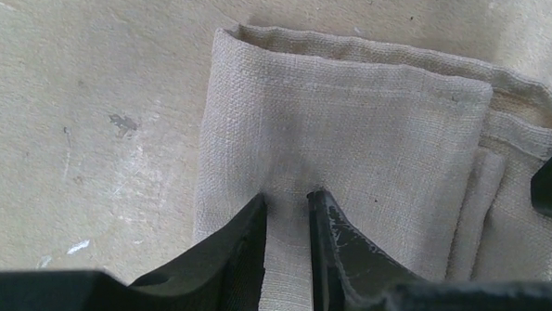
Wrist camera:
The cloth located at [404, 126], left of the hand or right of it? Right, that's it.
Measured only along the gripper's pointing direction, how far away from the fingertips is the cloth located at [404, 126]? Looks like 1.7 cm.
